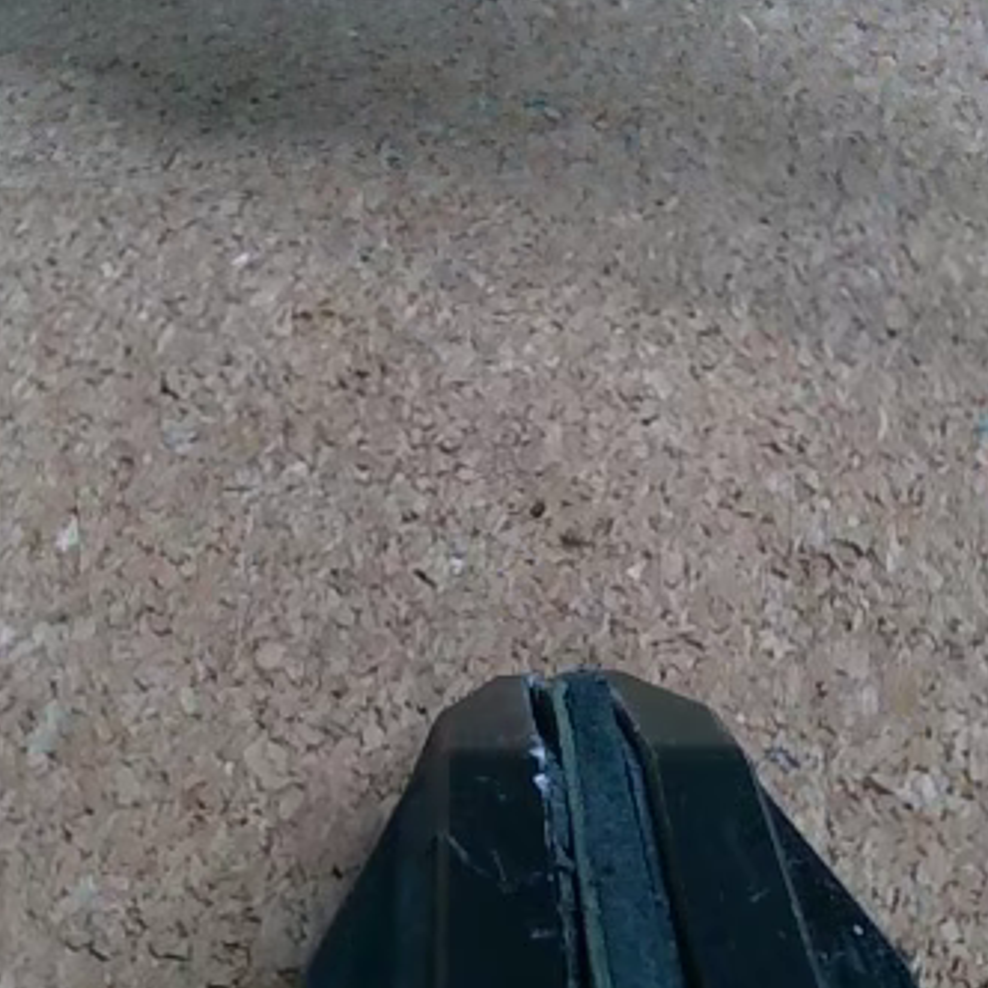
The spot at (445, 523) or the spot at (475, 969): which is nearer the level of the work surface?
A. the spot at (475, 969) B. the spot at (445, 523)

B. the spot at (445, 523)

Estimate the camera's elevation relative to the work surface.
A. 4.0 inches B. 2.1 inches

A. 4.0 inches

